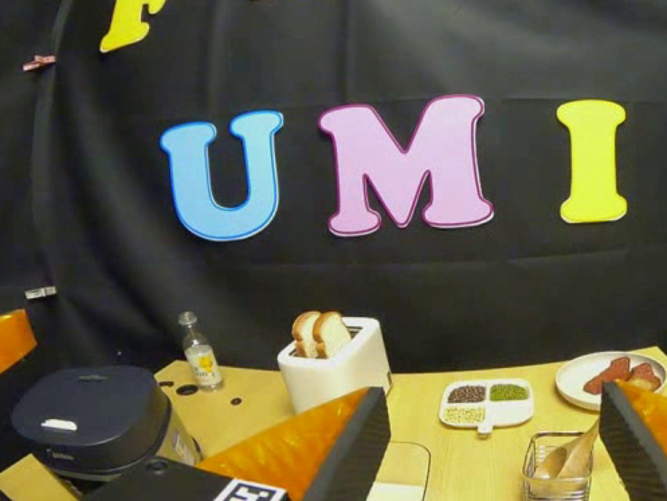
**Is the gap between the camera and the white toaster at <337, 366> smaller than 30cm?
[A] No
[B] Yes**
A

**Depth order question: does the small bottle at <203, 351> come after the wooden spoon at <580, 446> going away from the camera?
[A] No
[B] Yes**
B

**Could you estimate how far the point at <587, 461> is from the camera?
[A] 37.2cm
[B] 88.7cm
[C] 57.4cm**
A

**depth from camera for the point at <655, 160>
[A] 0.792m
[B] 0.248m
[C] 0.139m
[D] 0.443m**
A

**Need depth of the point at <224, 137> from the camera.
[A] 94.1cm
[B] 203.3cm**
A

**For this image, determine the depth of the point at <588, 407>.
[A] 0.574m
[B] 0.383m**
A

